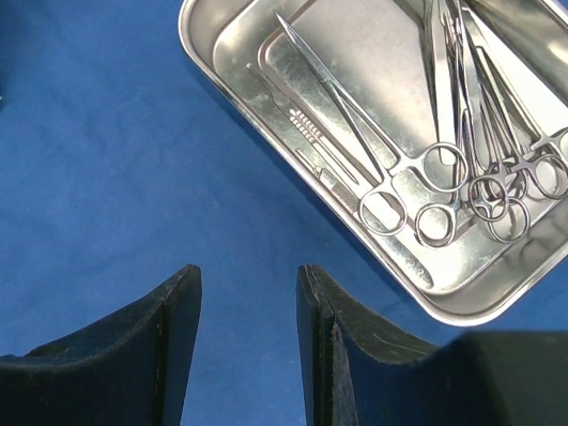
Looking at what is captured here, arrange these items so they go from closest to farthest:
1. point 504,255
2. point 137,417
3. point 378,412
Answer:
point 378,412 → point 137,417 → point 504,255

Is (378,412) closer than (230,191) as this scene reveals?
Yes

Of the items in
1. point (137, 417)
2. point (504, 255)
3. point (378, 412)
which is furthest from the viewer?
point (504, 255)

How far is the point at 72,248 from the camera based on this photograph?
272 millimetres

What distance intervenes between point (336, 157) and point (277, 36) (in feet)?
0.282

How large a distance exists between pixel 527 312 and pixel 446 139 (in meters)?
0.116

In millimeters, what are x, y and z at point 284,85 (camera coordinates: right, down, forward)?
(0, -81, 269)

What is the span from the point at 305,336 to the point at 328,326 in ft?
0.119

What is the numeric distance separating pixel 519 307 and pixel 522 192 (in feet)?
0.231

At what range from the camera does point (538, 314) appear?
25.6cm

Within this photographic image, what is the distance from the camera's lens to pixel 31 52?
0.905ft

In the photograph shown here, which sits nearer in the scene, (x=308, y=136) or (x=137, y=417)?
(x=137, y=417)

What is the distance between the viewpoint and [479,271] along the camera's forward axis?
260 mm

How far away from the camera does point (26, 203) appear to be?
274 millimetres

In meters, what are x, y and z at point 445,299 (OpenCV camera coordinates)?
(0.097, 0.052, 0.254)

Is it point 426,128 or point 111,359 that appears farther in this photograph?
point 426,128

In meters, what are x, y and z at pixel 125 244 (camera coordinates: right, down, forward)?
(-0.103, 0.021, 0.271)

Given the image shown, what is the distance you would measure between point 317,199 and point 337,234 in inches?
1.01

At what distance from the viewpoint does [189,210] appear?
0.270 m

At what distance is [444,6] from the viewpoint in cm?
26.7

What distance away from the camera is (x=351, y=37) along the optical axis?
270mm

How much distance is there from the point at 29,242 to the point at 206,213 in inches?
4.81

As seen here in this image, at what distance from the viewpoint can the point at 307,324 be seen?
115mm
